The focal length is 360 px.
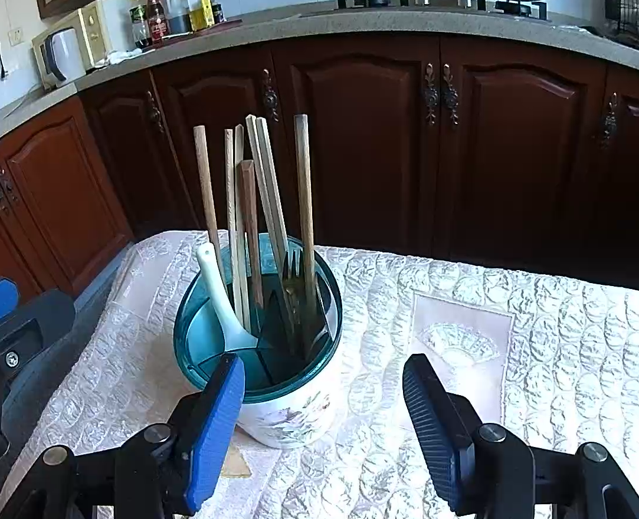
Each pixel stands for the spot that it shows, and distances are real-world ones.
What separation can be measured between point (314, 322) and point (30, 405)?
1243 millimetres

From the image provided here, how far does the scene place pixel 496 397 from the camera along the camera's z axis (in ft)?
0.931

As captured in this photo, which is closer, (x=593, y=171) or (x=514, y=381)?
(x=514, y=381)

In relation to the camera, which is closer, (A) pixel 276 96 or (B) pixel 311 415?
(B) pixel 311 415

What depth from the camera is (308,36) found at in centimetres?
72.8

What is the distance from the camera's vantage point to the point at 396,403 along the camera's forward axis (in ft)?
0.976

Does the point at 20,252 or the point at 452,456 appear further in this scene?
the point at 20,252

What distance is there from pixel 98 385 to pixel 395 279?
0.344 meters

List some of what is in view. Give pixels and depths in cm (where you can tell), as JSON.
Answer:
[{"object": "utensil holder", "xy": [290, 411], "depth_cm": 22.1}, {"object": "chopsticks", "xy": [205, 188]}, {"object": "quilted table", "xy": [609, 354], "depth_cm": 26.4}]

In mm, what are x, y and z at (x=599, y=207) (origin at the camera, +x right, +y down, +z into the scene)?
(727, -141, 736)

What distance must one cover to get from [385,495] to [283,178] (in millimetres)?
891

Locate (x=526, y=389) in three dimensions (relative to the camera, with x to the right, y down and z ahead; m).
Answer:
(0.191, 0.118, 0.280)

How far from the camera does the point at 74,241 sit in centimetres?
110.9

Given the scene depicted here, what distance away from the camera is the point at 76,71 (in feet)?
3.355

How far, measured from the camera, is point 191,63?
0.844 m

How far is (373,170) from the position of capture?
2.995 feet

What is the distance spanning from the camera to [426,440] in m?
0.090

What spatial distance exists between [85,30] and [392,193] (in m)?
1.321
